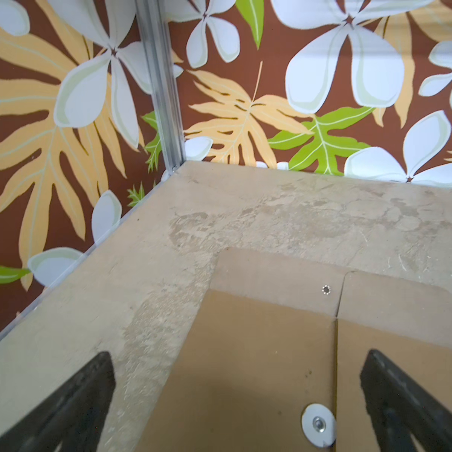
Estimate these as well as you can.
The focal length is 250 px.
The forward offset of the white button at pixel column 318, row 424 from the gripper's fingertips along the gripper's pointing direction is 0.034 m.
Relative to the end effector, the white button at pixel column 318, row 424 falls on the right.
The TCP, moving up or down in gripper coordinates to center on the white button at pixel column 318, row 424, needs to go 0.106 m down.
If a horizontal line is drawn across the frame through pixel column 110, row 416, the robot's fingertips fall above it.
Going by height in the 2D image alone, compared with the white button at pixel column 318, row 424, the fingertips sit higher.
